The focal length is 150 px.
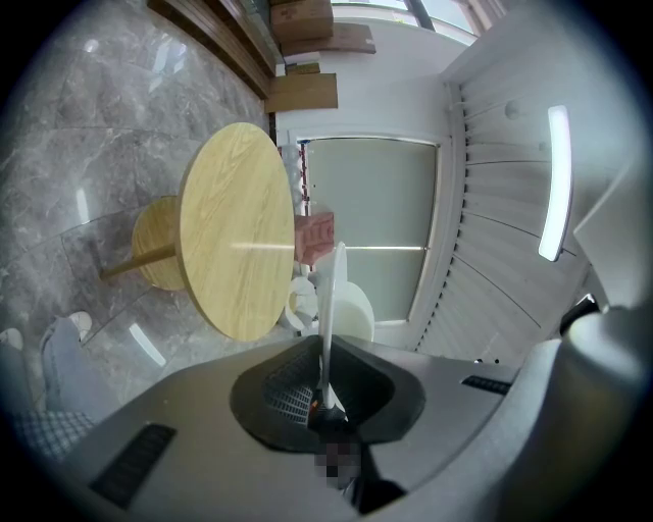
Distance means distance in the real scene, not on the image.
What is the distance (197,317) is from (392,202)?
2.673 metres

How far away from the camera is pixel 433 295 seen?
8.057ft

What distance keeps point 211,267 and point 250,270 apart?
0.407ft

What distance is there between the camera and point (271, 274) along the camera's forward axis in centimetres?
46.4

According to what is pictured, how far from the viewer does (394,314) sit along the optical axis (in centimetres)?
299.2

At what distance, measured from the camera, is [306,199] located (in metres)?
2.226

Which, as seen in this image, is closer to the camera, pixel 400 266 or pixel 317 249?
pixel 317 249

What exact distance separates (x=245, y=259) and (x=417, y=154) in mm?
2775

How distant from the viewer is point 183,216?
15.2 centimetres

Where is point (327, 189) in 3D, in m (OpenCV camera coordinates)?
(0.055, -1.076, 2.163)

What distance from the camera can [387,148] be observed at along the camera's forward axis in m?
1.880

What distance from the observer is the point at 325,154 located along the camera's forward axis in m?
1.969

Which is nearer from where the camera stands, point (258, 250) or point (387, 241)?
point (258, 250)

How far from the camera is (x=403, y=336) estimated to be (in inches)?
120.57

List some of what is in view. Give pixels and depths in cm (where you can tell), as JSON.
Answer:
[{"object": "plate", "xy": [330, 299]}, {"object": "table", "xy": [236, 229], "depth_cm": 27.6}]

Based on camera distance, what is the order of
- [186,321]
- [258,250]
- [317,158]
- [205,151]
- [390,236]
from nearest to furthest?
1. [205,151]
2. [258,250]
3. [186,321]
4. [317,158]
5. [390,236]

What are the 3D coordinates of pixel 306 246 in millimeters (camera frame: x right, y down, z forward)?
(-243, -221, 2222)

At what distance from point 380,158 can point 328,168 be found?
79.0 centimetres
